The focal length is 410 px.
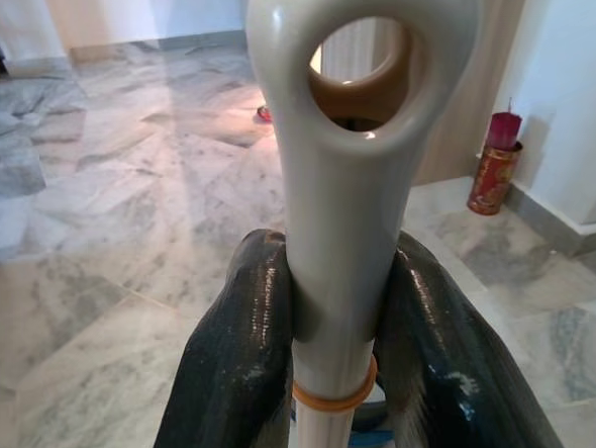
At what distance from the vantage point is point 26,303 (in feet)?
3.488

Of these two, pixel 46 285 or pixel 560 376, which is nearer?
pixel 560 376

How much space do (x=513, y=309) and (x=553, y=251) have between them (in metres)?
0.289

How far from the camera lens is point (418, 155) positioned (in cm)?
6.6

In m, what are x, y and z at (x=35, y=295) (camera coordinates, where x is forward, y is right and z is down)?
(1.084, -0.685, 0.188)

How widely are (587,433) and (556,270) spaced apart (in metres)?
0.440

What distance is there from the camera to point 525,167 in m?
1.234

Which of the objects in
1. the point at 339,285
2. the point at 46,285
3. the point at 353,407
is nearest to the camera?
the point at 339,285

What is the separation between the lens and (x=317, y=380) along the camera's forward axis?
3.92 inches

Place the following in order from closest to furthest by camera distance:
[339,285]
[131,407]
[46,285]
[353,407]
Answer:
[339,285], [353,407], [131,407], [46,285]

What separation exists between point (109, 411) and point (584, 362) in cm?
102.9

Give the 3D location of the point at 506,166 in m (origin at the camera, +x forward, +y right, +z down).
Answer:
(1.183, 0.604, -0.166)

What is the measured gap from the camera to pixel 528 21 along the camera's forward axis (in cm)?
112.1

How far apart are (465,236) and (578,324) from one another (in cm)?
36.5

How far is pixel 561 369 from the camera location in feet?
2.913

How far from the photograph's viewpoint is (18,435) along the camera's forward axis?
84.1 centimetres

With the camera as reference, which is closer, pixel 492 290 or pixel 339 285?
pixel 339 285

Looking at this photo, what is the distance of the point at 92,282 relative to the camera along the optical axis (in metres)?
1.114

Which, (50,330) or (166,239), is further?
(166,239)

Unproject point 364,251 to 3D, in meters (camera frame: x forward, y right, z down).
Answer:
(0.068, 0.011, 0.005)

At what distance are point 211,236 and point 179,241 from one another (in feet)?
0.315

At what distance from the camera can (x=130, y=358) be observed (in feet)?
3.084

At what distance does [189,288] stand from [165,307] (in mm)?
79
